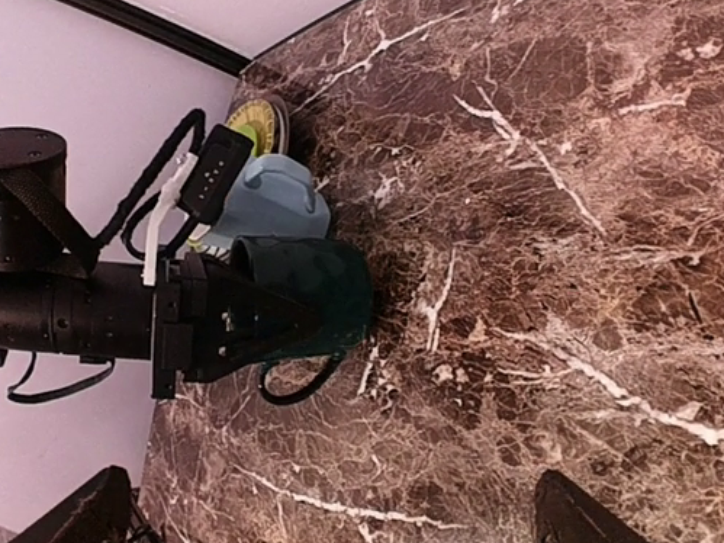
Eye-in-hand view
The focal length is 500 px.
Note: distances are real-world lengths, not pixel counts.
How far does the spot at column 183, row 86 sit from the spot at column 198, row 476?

58.0 cm

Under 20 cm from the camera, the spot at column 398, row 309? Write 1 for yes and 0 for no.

0

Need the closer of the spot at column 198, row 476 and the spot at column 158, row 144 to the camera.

the spot at column 198, row 476

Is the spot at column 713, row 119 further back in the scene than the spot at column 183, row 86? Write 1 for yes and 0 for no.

0

